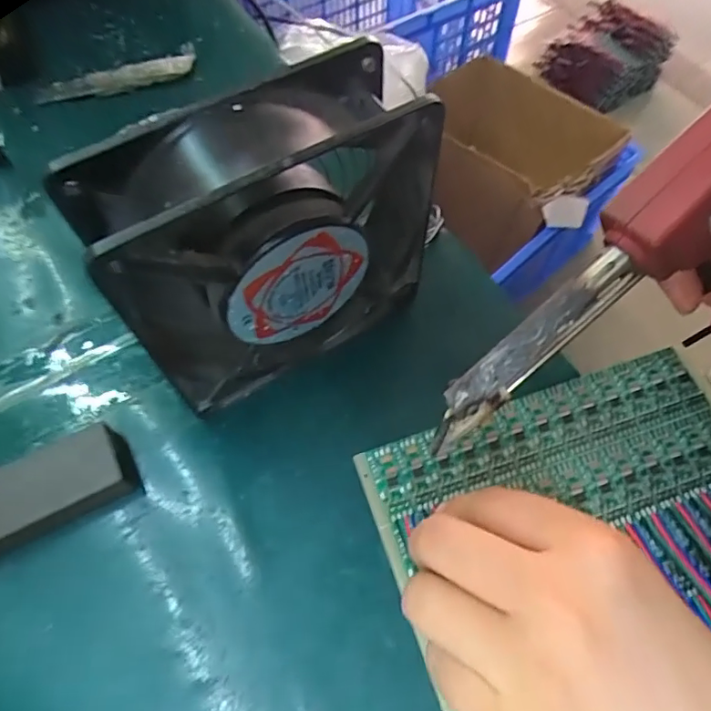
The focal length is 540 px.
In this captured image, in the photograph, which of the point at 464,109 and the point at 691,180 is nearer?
the point at 691,180

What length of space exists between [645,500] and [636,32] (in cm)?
154.2

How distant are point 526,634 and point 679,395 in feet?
0.51

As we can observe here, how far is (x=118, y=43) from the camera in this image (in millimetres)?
369

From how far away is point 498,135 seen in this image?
1211 millimetres

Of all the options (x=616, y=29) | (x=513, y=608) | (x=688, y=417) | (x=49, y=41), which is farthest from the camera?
(x=616, y=29)

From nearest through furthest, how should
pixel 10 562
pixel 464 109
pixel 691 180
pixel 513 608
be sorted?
pixel 513 608, pixel 691 180, pixel 10 562, pixel 464 109

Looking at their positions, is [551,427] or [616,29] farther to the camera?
[616,29]

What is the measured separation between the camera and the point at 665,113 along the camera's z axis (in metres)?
1.48

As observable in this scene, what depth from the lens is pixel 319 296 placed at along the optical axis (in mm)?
219

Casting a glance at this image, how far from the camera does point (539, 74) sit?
1.44m

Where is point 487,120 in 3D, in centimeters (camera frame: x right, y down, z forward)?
(28.4, -50.6, 116.8)

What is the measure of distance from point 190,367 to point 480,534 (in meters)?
0.13

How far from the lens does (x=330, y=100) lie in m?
0.19

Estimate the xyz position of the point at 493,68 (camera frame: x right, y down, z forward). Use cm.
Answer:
(28.6, -59.4, 112.1)

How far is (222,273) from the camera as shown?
178 mm

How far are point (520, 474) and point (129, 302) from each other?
0.560ft

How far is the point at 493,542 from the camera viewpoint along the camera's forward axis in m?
0.17

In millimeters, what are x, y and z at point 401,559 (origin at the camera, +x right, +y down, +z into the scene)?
(19, 83, 220)

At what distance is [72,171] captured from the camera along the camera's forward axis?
0.16 metres

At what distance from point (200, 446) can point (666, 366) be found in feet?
0.72

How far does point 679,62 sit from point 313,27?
1298mm

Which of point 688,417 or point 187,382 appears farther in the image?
point 688,417
